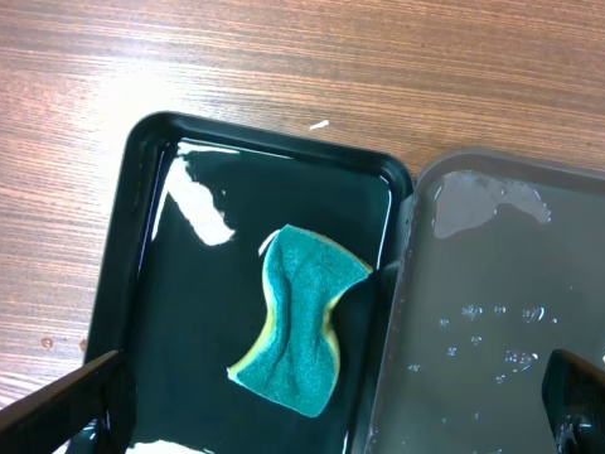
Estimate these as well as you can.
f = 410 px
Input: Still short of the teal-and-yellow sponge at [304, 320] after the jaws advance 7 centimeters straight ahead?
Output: Yes.
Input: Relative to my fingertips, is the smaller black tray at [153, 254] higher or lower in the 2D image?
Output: Higher.
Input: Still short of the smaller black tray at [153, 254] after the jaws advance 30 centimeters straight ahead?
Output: No.
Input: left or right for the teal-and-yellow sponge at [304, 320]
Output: Left.
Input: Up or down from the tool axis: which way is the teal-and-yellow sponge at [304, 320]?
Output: Down.
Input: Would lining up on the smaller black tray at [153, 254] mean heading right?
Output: No.
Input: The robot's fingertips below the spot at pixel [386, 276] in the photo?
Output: Yes.
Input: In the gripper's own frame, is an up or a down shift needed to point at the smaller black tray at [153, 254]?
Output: Down.
